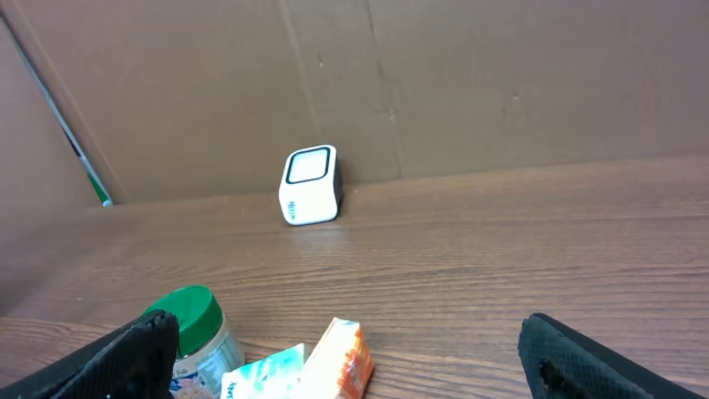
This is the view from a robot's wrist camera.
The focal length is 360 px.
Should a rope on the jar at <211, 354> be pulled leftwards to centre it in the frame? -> no
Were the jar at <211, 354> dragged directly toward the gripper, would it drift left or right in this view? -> right
